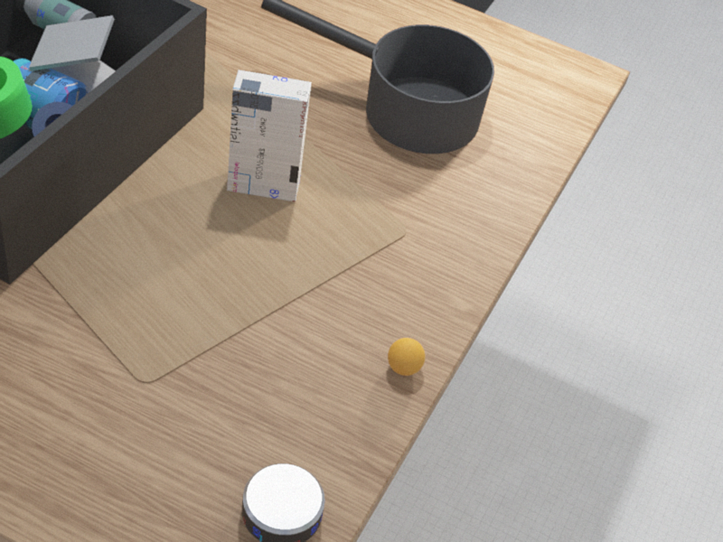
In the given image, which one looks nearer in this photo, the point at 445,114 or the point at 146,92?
the point at 146,92

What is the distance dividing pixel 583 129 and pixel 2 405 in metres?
0.908

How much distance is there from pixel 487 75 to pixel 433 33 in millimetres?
104

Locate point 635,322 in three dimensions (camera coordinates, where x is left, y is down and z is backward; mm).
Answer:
(-583, 109, -2601)

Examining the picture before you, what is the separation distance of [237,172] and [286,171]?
0.065 m

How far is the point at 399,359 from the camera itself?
4.609ft

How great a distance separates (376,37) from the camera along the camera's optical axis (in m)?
1.860

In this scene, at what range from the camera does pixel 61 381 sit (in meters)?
1.370

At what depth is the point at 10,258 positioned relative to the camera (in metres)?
1.424

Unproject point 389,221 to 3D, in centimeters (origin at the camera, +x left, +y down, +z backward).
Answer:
(-3.7, -6.4, -159.7)

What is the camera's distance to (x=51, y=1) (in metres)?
1.625

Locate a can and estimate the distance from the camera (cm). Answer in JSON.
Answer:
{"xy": [283, 504], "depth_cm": 125.9}

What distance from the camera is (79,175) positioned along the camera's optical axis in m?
1.480

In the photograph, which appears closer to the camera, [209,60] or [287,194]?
[287,194]

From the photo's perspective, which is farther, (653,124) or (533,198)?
(653,124)

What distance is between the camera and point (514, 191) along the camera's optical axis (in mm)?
1668

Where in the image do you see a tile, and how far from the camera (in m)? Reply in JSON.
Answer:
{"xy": [71, 43], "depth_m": 1.558}

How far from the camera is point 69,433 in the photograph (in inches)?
52.20

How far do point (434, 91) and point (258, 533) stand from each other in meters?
0.780
